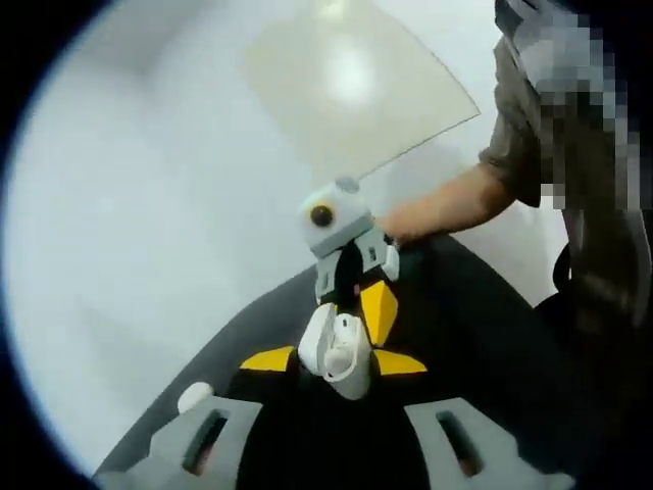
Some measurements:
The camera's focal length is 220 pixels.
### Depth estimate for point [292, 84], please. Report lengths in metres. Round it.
0.55 metres

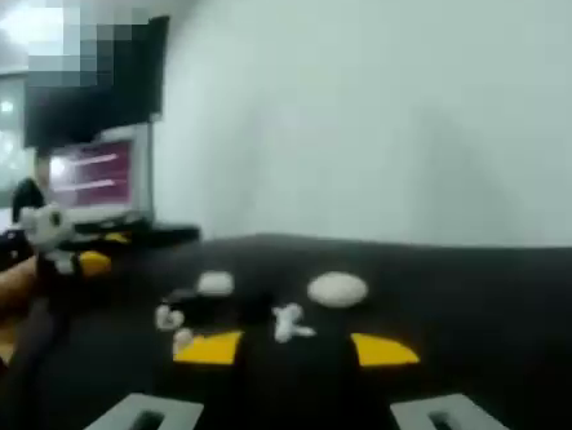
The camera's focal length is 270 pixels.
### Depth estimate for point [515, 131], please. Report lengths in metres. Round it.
0.35 metres

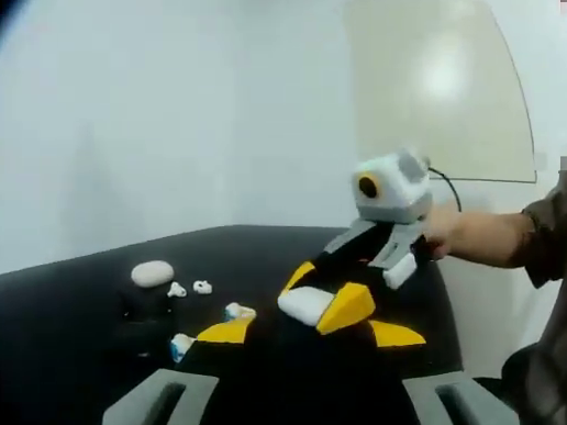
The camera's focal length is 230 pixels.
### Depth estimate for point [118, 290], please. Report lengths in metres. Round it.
0.24 metres

